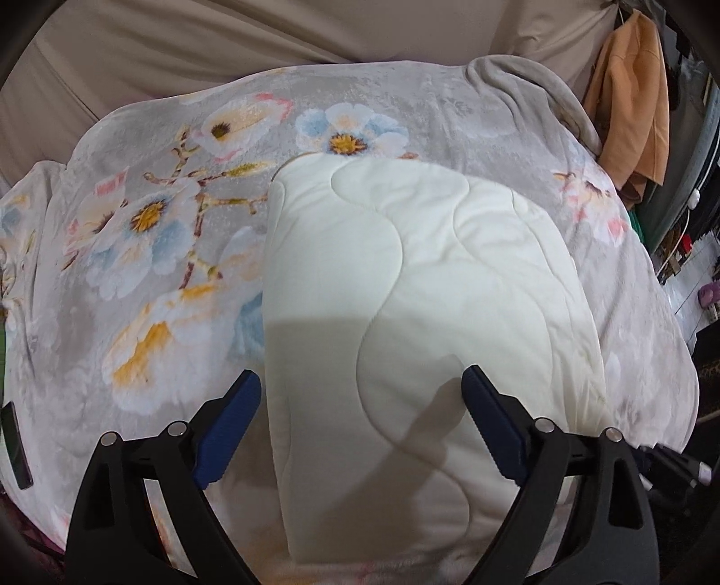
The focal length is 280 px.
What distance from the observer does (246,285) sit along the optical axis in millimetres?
266

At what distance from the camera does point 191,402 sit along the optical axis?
0.691 ft

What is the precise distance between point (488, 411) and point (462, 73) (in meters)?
0.668

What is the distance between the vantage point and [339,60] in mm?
442

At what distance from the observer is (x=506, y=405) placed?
81 millimetres

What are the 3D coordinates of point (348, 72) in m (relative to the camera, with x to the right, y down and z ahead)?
(-0.017, -0.448, 0.428)

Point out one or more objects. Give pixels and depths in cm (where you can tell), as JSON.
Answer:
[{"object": "grey floral blanket", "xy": [147, 251], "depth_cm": 28.4}, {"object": "folded cream quilted garment", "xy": [417, 288]}]

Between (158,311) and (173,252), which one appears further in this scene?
(173,252)

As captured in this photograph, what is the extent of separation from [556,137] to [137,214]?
0.765 metres

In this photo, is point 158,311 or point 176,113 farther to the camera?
point 176,113

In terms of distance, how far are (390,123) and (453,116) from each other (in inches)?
4.69

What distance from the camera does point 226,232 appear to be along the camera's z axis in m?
0.297

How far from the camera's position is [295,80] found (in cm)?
40.5

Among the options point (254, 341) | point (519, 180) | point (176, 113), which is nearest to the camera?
point (254, 341)

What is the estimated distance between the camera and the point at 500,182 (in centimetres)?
34.3

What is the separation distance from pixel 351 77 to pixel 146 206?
17.24 inches

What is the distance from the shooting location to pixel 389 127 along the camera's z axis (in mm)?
381

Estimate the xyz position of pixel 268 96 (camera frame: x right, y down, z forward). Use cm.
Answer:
(-15.8, -35.5, 38.4)
